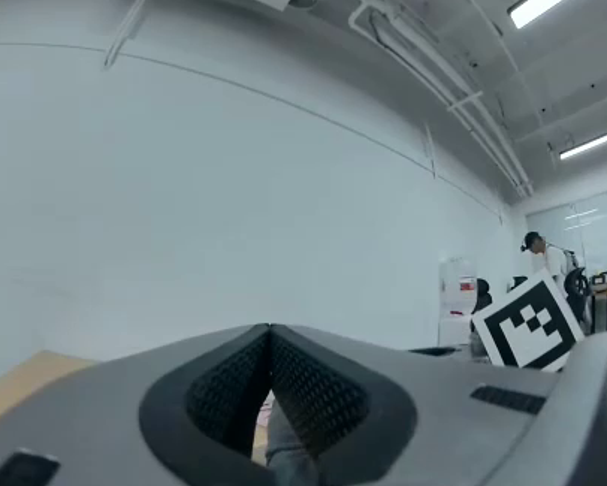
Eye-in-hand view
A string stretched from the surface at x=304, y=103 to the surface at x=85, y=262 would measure 1.44 m.
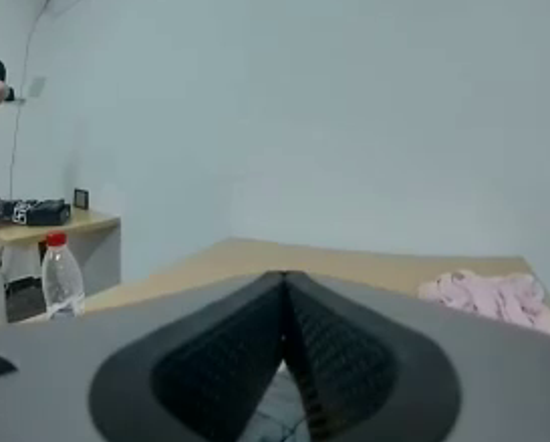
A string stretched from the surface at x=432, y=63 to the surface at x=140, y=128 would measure 1.35 m.
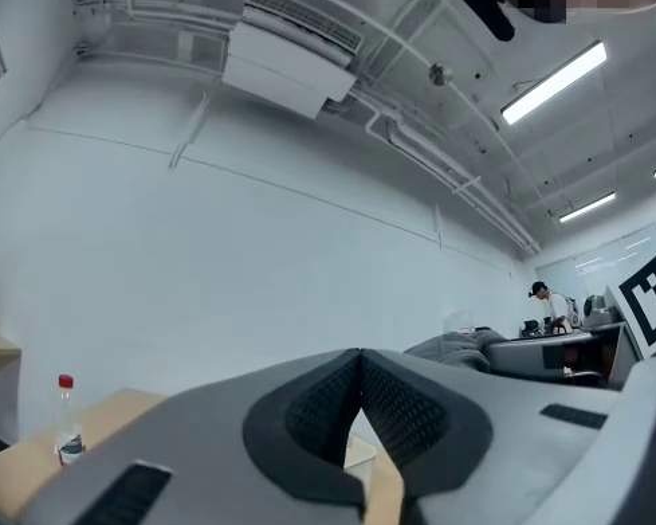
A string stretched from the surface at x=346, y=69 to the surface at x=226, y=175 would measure 1.40 m.
